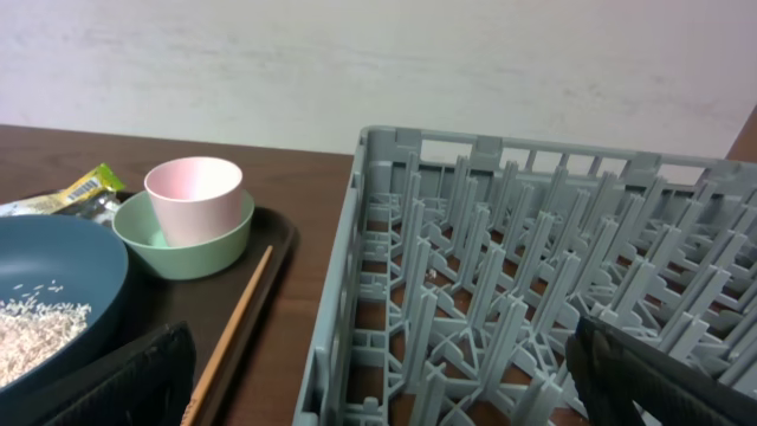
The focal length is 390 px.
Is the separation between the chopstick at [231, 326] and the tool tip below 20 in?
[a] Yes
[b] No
a
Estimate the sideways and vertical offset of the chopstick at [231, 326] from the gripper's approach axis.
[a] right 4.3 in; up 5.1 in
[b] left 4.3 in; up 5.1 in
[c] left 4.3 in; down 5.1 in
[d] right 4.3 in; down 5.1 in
c
